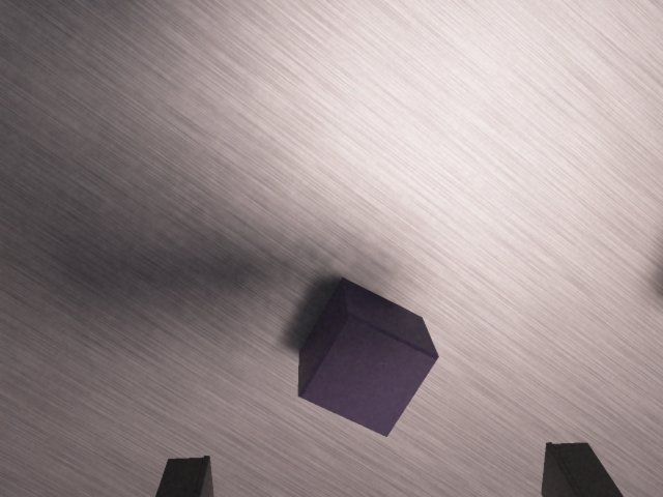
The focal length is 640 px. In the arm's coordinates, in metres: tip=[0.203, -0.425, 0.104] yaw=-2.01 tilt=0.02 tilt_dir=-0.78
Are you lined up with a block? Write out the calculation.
Block: at (365, 358)
Going straight down, the gripper lands at: (355, 335)
Gap right in the picture ≈ 0.003 m
Gap up in the picture ≈ -0.007 m
Picture right, in the arm's axes = (cos(yaw), sin(yaw)) = (cos(-2.01), sin(-2.01)) = (-0.425, -0.905)
Picture up, in the arm's axes = (-sin(yaw), cos(yaw)) = (0.905, -0.425)
Move = gap right * picture right + gap up * picture up = 0.003 * (-0.425, -0.905) + (-0.007) * (0.905, -0.425) = (-0.008, 0.000) m
Target = tip + move = (0.203, -0.425) + (-0.008, 0.000) = (0.195, -0.425) m
Distance to move = sqrt((-0.008)^2 + 0.000^2) = 0.008 m
Lined up (within 0.02 m)? 0.008 < 0.02, so yes
